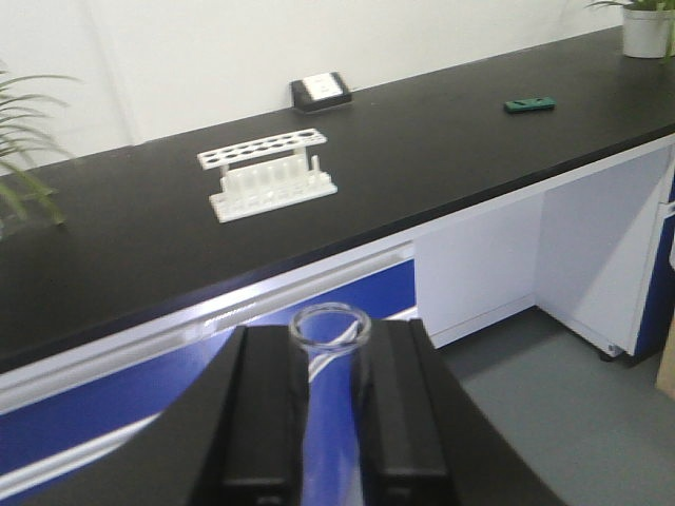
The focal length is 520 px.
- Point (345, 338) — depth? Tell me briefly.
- Point (345, 338) appears at a camera distance of 4.4 inches.
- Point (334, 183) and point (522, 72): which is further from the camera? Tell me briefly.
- In this photo, of point (334, 183) and point (522, 72), the more distant one is point (522, 72).
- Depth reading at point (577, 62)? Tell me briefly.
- Point (577, 62) is at a depth of 59.8 inches.
